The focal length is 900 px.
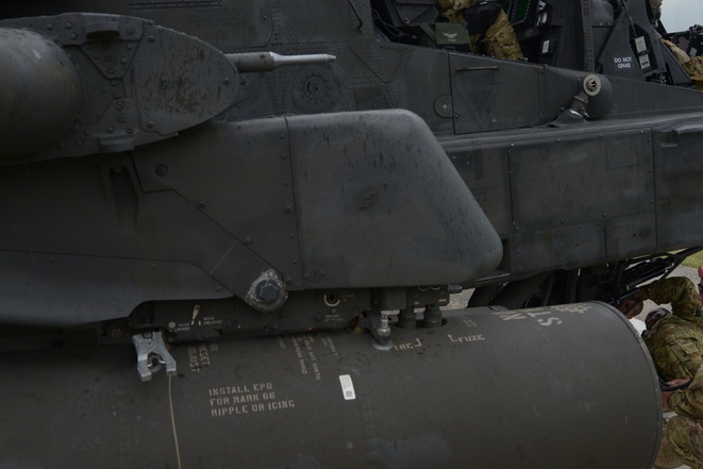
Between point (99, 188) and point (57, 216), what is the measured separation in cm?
15

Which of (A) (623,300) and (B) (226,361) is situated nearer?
(B) (226,361)

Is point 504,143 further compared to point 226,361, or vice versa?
point 504,143

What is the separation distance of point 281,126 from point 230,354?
803mm

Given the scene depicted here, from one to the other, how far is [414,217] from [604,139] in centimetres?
156

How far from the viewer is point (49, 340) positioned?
3370 millimetres

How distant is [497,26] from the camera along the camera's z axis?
5000mm

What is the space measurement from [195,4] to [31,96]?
1488mm

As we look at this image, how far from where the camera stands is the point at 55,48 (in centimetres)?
273

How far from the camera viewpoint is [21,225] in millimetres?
2939

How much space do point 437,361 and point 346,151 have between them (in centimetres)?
80

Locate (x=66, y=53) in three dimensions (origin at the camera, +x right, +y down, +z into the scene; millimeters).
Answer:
(-866, -552, 2793)

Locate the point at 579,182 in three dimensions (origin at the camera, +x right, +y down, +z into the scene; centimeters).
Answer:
(109, -25, 425)

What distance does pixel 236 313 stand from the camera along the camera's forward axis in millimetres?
3238

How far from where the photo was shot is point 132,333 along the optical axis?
128 inches

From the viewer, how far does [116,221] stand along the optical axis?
301 centimetres

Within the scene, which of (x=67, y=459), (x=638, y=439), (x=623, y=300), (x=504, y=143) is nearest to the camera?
(x=67, y=459)

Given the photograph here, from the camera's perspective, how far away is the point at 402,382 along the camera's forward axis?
3.11m

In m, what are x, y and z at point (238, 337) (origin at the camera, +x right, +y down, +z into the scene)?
(-0.40, 0.37, 3.28)

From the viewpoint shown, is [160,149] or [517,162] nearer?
[160,149]

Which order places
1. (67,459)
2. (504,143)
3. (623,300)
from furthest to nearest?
(623,300)
(504,143)
(67,459)

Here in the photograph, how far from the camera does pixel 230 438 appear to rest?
2.89 meters

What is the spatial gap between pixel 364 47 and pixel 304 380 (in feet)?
5.82
